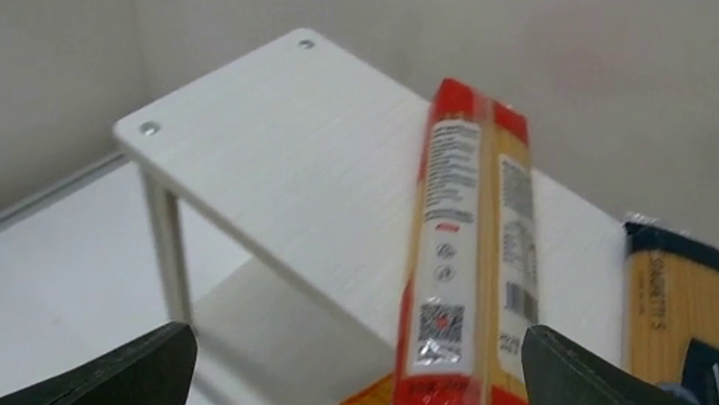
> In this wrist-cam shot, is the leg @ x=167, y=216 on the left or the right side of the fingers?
left
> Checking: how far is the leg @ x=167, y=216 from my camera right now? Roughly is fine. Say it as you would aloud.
four hundred fifty-one millimetres
